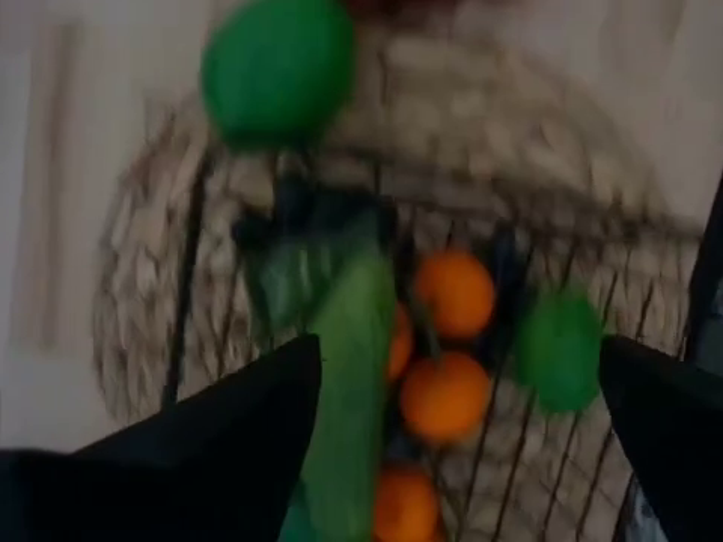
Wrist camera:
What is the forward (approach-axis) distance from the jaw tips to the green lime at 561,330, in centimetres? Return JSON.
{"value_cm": 13.4}
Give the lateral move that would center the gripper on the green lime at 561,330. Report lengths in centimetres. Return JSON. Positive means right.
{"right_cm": 6.2}
